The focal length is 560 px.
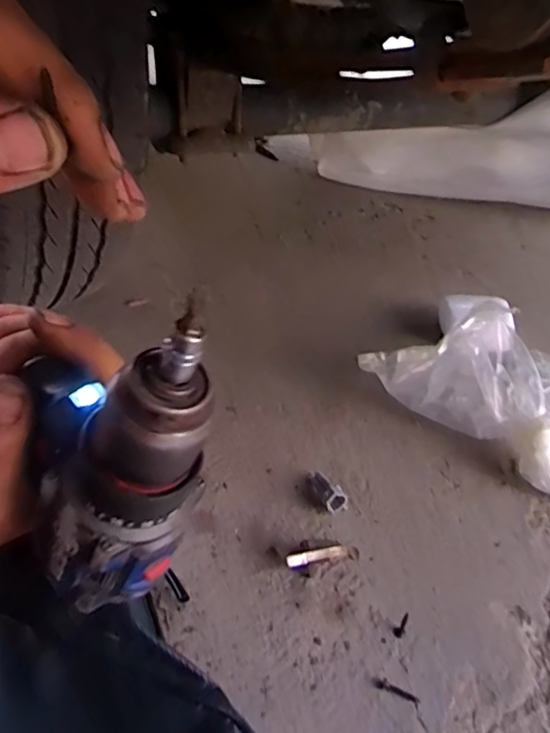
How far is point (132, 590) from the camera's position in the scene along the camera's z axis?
0.800ft

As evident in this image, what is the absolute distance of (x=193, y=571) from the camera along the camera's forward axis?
16.06 inches

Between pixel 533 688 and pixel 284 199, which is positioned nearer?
pixel 533 688

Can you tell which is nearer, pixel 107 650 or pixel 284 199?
pixel 107 650

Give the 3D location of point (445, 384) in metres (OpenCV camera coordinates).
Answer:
(0.166, 0.017, 0.544)

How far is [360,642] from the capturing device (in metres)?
0.386

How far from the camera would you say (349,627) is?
39.1cm

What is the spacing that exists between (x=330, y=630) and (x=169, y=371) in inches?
11.22

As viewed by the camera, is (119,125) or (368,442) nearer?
(119,125)

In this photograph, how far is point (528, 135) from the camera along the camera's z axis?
1.049 metres

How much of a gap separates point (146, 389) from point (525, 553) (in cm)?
39.5

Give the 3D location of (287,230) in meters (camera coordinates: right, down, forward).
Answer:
(0.022, -0.228, 0.939)

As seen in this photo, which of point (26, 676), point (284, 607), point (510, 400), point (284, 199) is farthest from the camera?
point (284, 199)

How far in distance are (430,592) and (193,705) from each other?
8.12 inches

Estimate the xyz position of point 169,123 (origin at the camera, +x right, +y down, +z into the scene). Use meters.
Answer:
(-0.132, -0.306, 0.704)

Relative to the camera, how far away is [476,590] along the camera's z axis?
1.387ft

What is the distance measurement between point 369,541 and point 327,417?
0.135 m

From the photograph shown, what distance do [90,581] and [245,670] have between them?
16.9 centimetres

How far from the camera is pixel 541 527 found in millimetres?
479

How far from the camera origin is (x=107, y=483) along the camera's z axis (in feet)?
0.654

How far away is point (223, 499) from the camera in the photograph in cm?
46.4

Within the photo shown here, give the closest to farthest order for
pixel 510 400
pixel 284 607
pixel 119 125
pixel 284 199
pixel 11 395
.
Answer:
pixel 11 395 < pixel 284 607 < pixel 119 125 < pixel 510 400 < pixel 284 199

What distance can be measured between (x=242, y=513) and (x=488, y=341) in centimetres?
27.8
